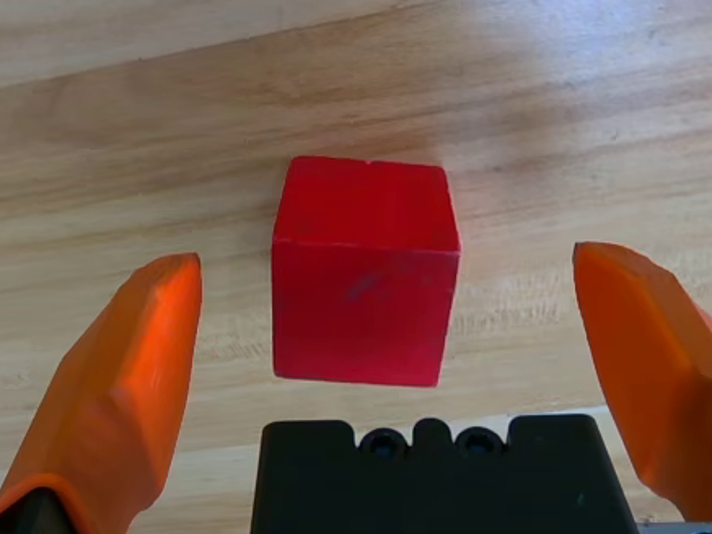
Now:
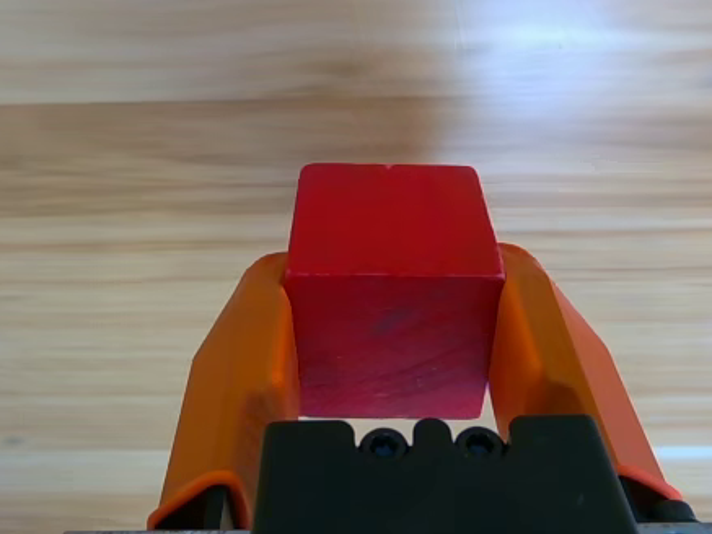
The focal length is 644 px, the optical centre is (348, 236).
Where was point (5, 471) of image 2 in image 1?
hidden
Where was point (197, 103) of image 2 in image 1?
[308, 29]
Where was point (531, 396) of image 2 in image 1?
on the gripper
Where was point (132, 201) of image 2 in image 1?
[245, 160]
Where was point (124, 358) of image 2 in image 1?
[255, 343]
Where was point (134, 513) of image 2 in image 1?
hidden
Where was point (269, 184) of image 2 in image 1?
[400, 116]
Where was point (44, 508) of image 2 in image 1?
[188, 512]
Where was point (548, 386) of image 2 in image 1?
on the gripper
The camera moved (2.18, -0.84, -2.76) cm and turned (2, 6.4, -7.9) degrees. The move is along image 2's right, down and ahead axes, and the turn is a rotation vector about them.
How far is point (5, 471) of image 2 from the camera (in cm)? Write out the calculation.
Match in image 1: hidden, so can't triangulate
Depth by eye ≈ 25.6 cm
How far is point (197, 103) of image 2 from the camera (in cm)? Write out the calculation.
Match in image 1: (308, 29)
Lens distortion: small
Corrected for the turn = (308, 29) rotated by (-2, -6.4, 7.9) degrees = (264, 43)
Shift in x = 264 - 197 = 67 px
Pixels from centre = 264 - 348 = -84 px
Depth = (focal length × move right - pixels from centre × move ahead) / shift = (644 × 2.18 - (-84) × (-2.76)) / 67 = (1403.92 - 231.84) / 67 = 1172.08 / 67 = 17.5 cm
